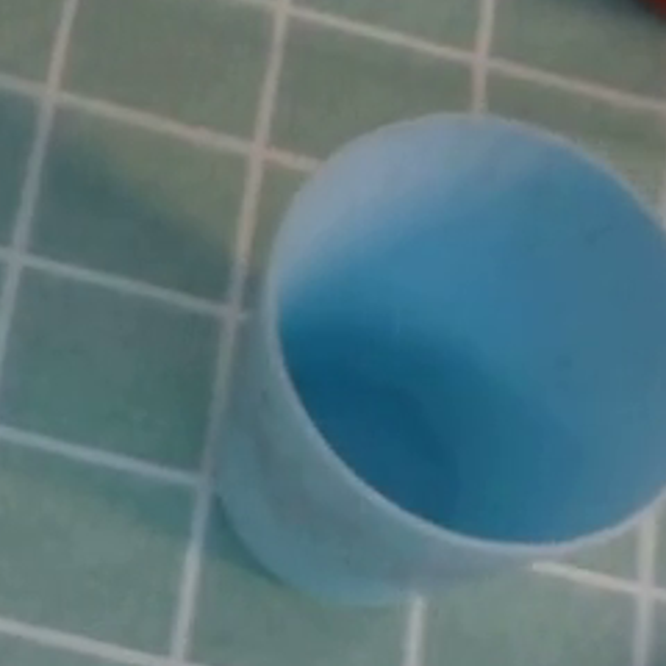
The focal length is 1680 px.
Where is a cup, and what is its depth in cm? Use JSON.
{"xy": [462, 356], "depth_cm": 36.5}
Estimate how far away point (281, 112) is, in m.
0.425
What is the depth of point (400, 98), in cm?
43.2
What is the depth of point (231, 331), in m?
0.399
